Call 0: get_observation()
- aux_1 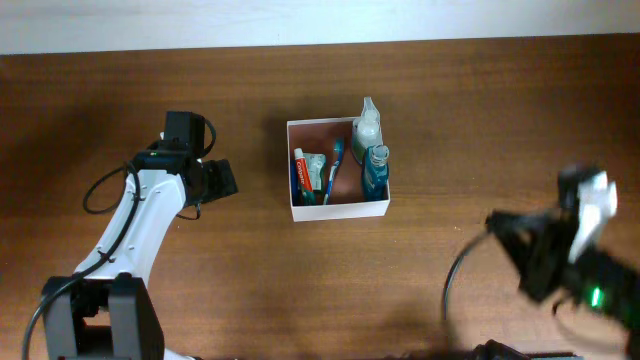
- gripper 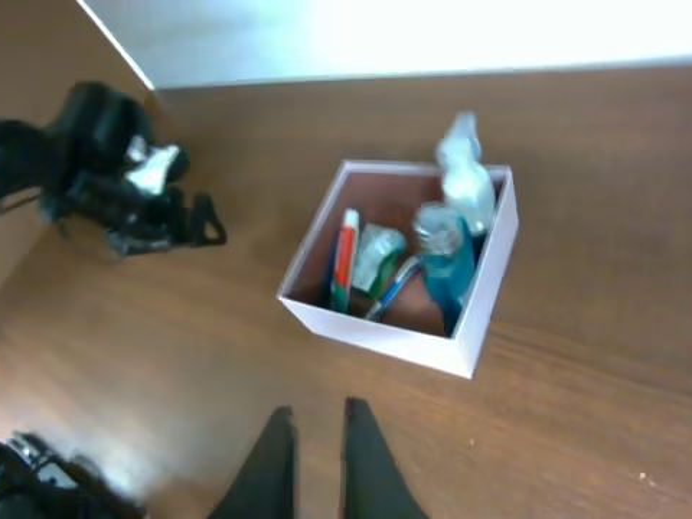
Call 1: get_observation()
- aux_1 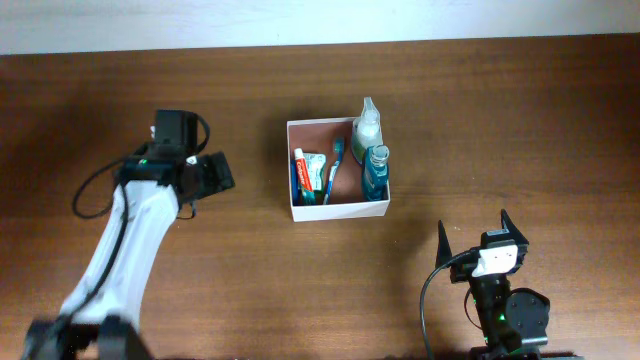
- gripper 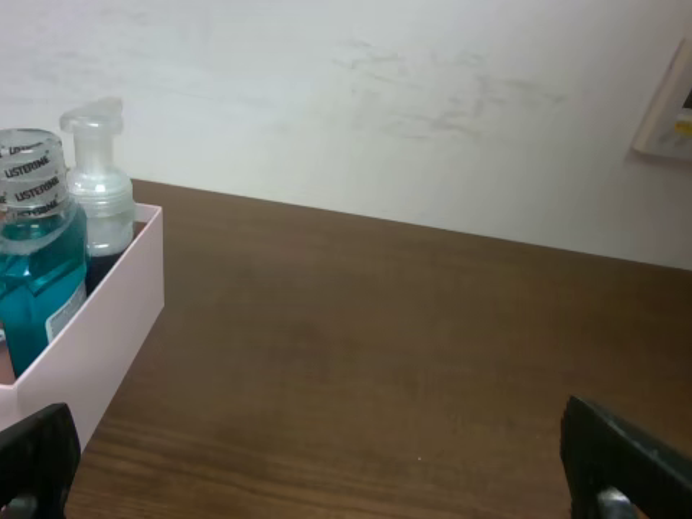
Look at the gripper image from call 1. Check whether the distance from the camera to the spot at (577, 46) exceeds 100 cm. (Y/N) N.
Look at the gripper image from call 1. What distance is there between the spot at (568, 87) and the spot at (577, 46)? 4.2 cm.
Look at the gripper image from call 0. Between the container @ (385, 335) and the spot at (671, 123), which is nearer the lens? The container @ (385, 335).
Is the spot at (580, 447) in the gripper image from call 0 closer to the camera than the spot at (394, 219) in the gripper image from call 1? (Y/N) Y.
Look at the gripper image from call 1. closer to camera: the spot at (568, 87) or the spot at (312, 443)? The spot at (312, 443).
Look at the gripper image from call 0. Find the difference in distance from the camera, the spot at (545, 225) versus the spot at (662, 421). 13.3 cm.
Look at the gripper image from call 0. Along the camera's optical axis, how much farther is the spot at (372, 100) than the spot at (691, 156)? 25.1 cm.
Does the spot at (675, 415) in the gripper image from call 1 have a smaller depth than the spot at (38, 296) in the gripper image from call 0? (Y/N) Y.
